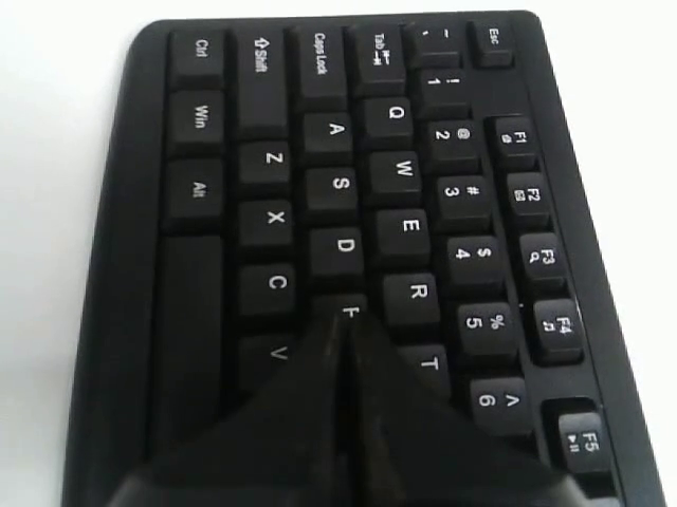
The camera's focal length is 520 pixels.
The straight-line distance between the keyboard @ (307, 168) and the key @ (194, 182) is 0.03 m.
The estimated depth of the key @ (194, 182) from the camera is 0.15 m.
